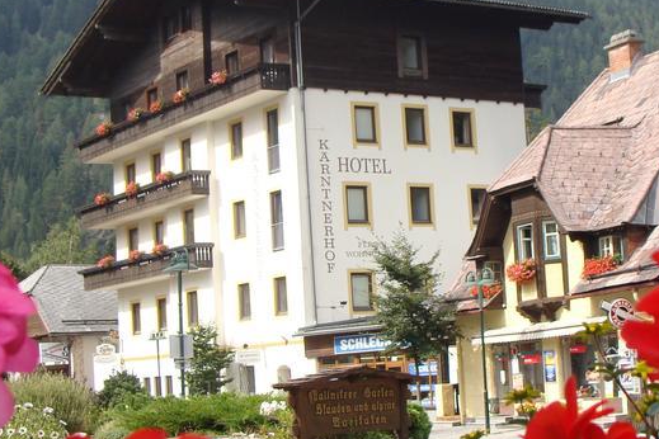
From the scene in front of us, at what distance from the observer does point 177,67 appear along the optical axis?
155ft

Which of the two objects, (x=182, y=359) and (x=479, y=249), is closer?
(x=182, y=359)

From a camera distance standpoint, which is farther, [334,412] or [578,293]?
[578,293]

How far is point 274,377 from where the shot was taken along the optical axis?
42682mm

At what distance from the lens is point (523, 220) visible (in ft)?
120

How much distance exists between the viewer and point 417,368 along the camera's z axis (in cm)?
3763

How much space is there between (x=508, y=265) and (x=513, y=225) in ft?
3.59

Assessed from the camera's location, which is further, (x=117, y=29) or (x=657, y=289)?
(x=117, y=29)

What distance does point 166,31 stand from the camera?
158 feet

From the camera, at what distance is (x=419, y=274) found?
37.0 metres

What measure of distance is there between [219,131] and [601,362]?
41824mm

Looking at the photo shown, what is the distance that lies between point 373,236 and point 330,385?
82.2 ft

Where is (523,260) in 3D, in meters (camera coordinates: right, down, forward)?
(5.10, 1.08, 36.44)

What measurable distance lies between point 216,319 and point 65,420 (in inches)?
826

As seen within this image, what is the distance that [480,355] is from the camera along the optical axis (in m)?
39.4

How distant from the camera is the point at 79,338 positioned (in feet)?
194

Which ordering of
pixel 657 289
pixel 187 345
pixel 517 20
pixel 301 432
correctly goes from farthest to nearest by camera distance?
1. pixel 517 20
2. pixel 187 345
3. pixel 301 432
4. pixel 657 289

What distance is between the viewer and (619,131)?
38.1 m

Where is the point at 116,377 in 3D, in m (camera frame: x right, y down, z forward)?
(-5.78, 4.29, 38.13)

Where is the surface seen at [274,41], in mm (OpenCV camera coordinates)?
(-1664, -5454, 42753)

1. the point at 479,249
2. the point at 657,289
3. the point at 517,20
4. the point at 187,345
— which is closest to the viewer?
the point at 657,289

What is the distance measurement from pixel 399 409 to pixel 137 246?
35.2 metres

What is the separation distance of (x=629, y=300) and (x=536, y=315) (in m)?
4.72
